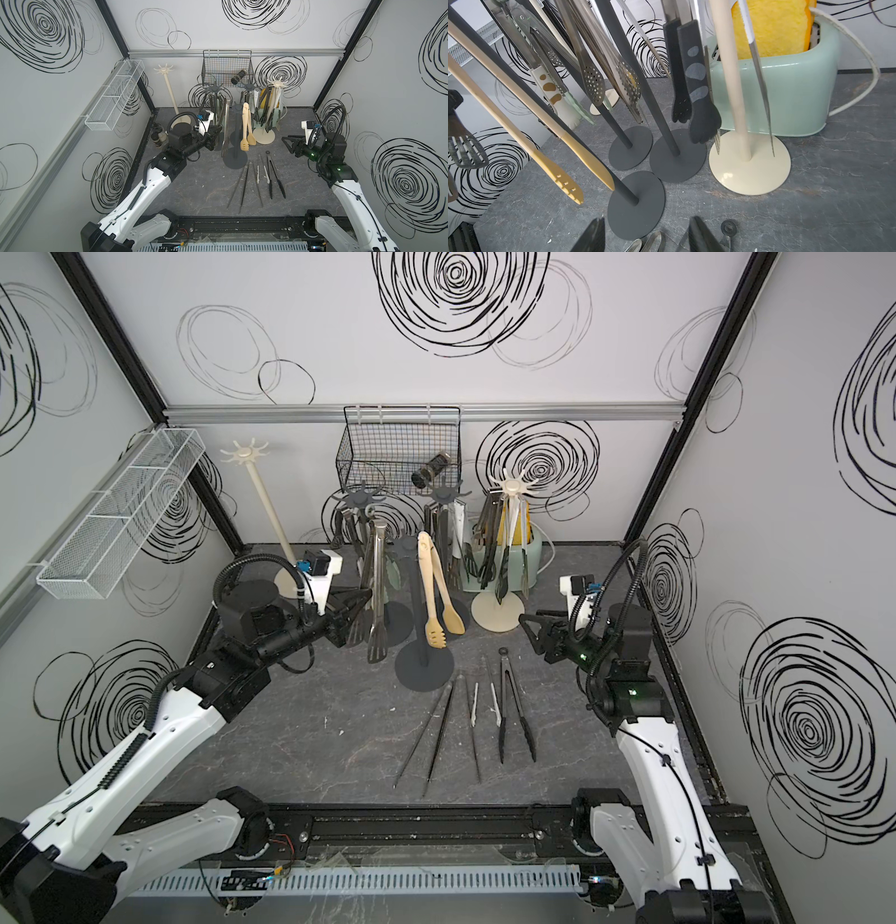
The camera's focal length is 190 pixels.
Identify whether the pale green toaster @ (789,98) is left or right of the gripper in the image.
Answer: In the photo, the pale green toaster @ (789,98) is found to the right of the gripper.
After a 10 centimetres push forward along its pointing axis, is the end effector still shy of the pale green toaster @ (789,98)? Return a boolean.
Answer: true
